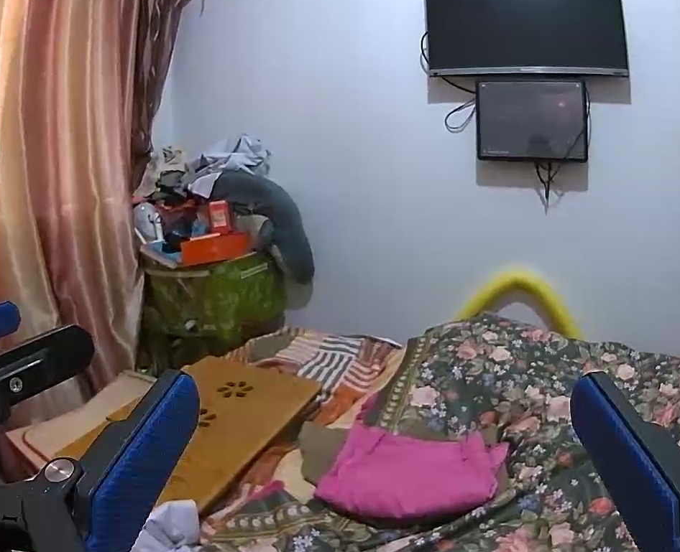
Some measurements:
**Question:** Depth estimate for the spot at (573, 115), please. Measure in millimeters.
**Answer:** Approximately 1302 millimeters.

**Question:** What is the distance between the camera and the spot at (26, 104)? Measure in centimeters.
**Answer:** Its depth is about 134.5 centimeters.

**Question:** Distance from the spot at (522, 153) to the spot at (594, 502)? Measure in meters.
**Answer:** 1.262 meters

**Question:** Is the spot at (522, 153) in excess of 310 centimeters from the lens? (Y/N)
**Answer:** N

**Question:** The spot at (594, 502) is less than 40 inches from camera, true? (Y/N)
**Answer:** Y

